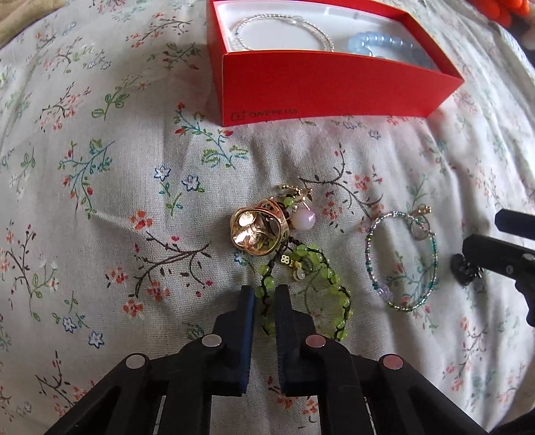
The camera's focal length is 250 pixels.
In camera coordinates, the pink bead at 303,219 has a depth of 129 millimetres.
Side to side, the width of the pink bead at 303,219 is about 13 millimetres.
